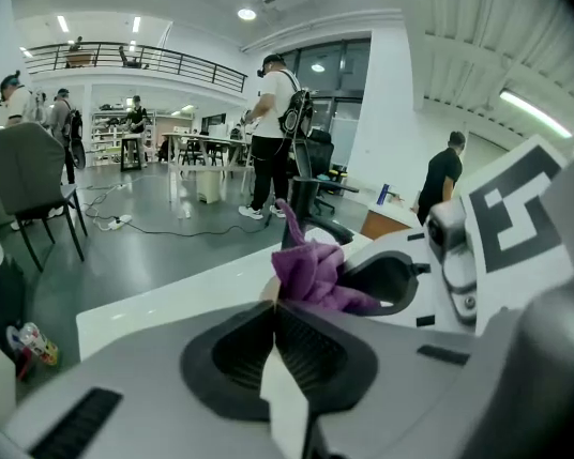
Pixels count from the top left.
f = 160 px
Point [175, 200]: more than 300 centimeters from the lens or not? No
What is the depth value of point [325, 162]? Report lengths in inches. It's 80.9 inches away.
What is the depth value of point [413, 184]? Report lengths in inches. Maybe 105.2 inches.
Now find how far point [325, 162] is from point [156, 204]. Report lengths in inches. I get 81.5 inches.
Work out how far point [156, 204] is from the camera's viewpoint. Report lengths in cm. It's 129.3 centimeters away.
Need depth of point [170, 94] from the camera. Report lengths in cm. Point [170, 94] sits about 284.5 centimeters away.
